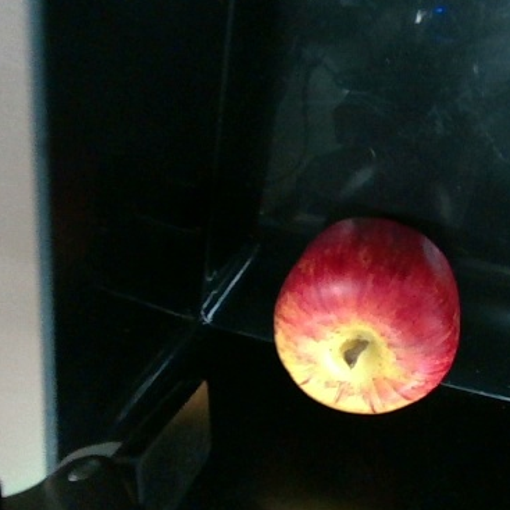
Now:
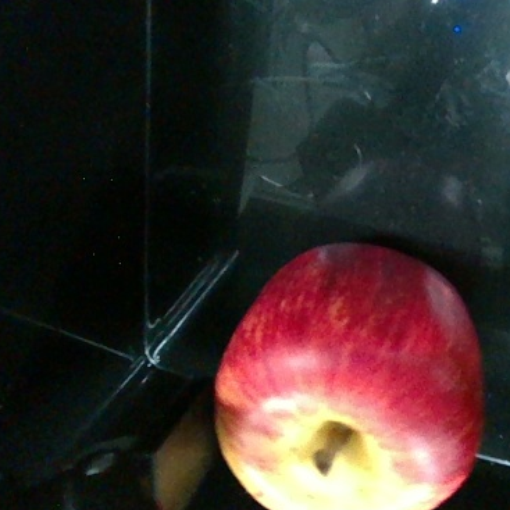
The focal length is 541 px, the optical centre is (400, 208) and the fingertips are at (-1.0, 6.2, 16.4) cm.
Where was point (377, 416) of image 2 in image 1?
[388, 322]
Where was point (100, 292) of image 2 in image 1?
[178, 264]
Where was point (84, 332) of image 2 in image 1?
[161, 302]
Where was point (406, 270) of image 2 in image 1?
[408, 234]
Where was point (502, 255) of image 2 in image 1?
[475, 226]
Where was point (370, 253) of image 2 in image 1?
[383, 222]
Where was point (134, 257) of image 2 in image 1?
[201, 237]
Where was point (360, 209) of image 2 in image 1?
[373, 194]
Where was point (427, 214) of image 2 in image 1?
[421, 197]
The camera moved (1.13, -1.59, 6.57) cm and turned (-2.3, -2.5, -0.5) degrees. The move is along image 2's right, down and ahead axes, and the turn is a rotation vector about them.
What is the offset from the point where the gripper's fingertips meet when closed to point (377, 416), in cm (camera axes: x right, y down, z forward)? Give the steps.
Match in image 1: (388, 322)
Lens distortion: small
With the camera's turn undone = (388, 322) rotated by (2.3, 2.5, 0.5) degrees = (411, 299)
Parallax in y = 299 − 416 = -117 px
Pixels from centre = 299 − 208 = 91 px
Depth = (focal length × move down − pixels from centre × move ahead) / parallax = (541 × (-1.59) − 91 × 6.57) / (-117) = (-860.19 − 597.87) / (-117) = -1458.06 / (-117) = 12.5 cm
Right of the camera = (x − centre x) × depth / focal length = (377 − 400) × 12.5 / 541 = -0.5 cm
Down from the camera = (y − centre y) × depth / focal length = (416 − 208) × 12.5 / 541 = 4.8 cm
Offset = (right, down, depth) − fingertips = (-0.5, 4.8, 12.5) − (-1.0, 6.2, 16.4) = (0.5, -1.4, -3.9) cm
Would closing now pinch that exact spot? maybe
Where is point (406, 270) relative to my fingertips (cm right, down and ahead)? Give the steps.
Match in image 1: (408, 234)
Lens distortion: small
With the camera's turn undone = (408, 234) rotated by (2.3, 2.5, 0.5) degrees = (431, 212)
Parallax in y = 212 − 270 = -58 px
Pixels from centre = 212 − 208 = 4 px
Depth = (focal length × move down − pixels from centre × move ahead) / parallax = (541 × (-1.59) − 4 × 6.57) / (-58) = (-860.19 − 26.28) / (-58) = -886.47 / (-58) = 15.3 cm
Right of the camera = (x − centre x) × depth / focal length = (406 − 400) × 15.3 / 541 = 0.2 cm
Down from the camera = (y − centre y) × depth / focal length = (270 − 208) × 15.3 / 541 = 1.8 cm
Offset = (right, down, depth) − fingertips = (0.2, 1.8, 15.3) − (-1.0, 6.2, 16.4) = (1.2, -4.4, -1.1) cm
Would closing now pinch that exact spot? no
